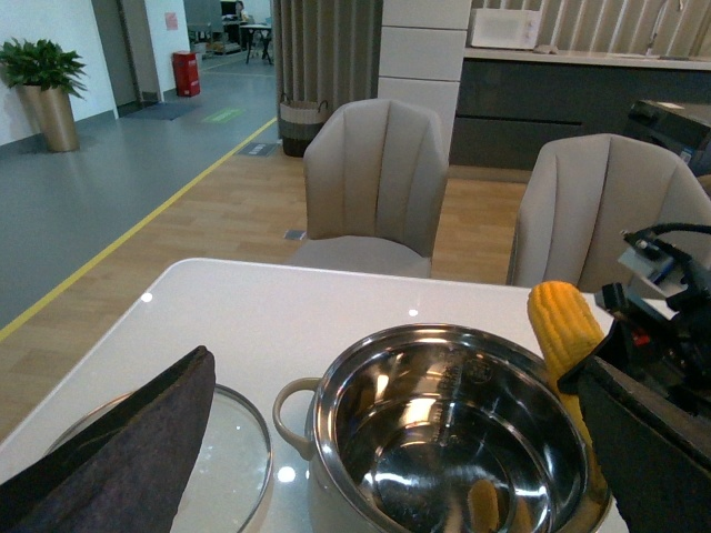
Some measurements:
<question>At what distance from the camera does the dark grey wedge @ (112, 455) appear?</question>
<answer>Estimated at 6.7 centimeters.</answer>
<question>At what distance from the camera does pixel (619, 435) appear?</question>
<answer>Estimated at 8.6 centimeters.</answer>
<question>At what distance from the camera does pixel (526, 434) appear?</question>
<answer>Estimated at 41.9 centimeters.</answer>
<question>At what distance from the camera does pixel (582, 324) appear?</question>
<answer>Estimated at 34.6 centimeters.</answer>
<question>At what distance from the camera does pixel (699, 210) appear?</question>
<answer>Estimated at 102.2 centimeters.</answer>
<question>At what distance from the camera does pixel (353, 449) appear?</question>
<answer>Estimated at 41.8 centimeters.</answer>
